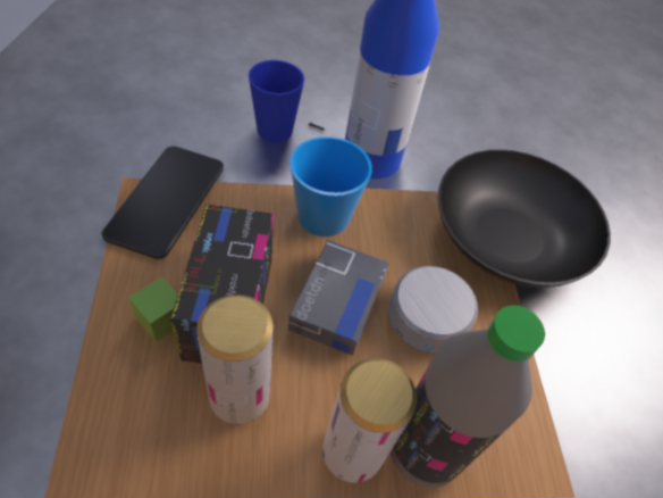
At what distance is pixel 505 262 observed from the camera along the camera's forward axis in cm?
61.9

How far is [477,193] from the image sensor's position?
0.670 metres

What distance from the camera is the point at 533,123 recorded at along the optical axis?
30.77 inches

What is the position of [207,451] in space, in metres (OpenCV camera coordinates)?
(-0.104, 0.171, 0.468)

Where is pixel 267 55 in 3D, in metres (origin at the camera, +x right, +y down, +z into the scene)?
(-0.093, -0.280, 0.808)

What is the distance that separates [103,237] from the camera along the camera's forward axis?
57.8cm

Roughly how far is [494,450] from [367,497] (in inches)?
4.89

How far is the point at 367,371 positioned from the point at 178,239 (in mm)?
300

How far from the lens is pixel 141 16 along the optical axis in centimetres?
83.0

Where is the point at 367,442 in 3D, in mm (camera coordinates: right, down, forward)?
(25, 133, 379)

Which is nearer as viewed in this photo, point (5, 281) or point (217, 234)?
point (217, 234)

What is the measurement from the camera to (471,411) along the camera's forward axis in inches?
13.56

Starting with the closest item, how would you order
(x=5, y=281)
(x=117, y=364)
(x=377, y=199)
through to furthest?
(x=117, y=364)
(x=5, y=281)
(x=377, y=199)

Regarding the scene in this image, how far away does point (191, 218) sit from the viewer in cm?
61.1

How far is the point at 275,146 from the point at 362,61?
172 millimetres

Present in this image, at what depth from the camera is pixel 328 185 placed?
637mm

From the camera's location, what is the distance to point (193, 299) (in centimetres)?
46.4

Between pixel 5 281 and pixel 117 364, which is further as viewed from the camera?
pixel 5 281

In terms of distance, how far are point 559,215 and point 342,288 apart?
297 millimetres

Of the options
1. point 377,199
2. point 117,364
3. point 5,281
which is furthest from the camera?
point 377,199

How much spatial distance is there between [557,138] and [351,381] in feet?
1.812

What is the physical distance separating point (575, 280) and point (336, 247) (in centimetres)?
24.6
